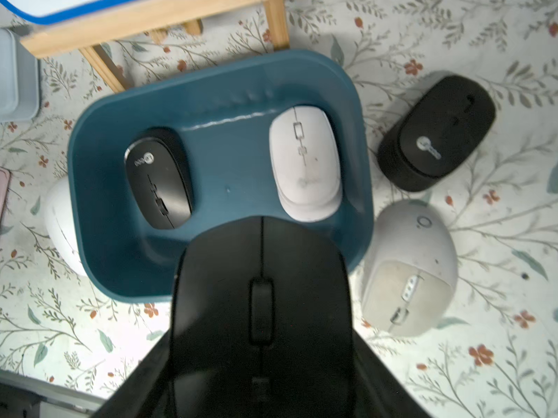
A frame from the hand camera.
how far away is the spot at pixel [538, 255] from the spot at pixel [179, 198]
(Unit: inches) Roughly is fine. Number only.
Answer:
13
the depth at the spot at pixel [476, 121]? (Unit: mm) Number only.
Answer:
197
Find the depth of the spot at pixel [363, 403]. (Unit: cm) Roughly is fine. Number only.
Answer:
7
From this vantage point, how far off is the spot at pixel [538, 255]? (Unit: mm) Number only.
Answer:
217
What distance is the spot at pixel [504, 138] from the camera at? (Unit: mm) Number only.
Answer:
215
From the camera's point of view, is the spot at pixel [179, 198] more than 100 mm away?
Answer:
yes
